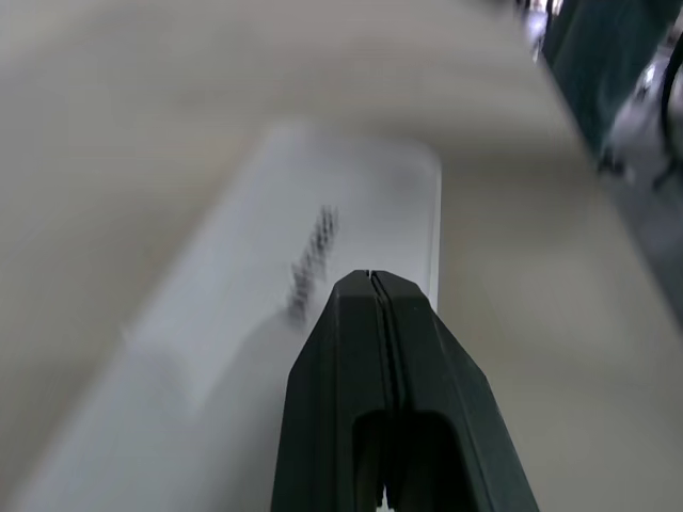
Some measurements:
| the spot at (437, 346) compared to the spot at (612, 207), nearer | the spot at (437, 346) |
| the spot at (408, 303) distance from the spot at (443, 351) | 1.1 cm |
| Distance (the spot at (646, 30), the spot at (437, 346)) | 117.9 cm |
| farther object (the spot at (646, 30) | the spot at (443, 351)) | the spot at (646, 30) |
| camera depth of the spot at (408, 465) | 6.3 cm |
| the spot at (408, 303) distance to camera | 7.4 cm |
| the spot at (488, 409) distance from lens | 6.2 cm |
